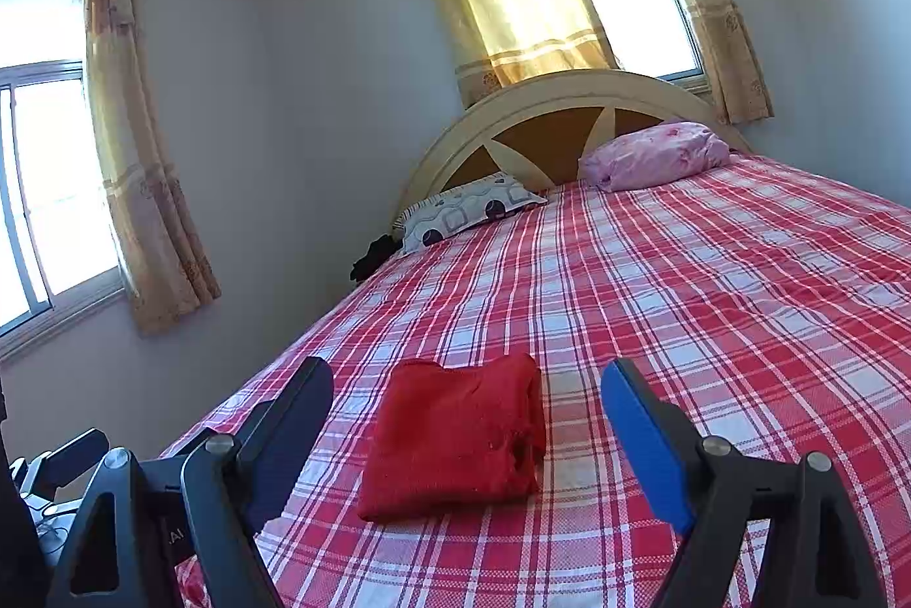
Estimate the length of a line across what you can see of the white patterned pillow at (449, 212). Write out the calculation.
Physical size: about 52.3 cm
Edges: (400, 231), (522, 186)
Apparent size = sqrt((522 - 400)^2 + (231 - 186)^2) = 130 px
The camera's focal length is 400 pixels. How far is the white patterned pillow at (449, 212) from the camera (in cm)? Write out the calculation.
Distance = focal length * physical size / apparent size = 400 * 52.3 / 130 = 160.9 cm
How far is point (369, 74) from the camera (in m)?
1.972
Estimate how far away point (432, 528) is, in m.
0.311
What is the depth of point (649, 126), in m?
1.664
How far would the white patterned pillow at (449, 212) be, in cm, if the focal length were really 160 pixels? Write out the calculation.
Distance = focal length * physical size / apparent size = 160 * 52.3 / 130 = 64.4 cm
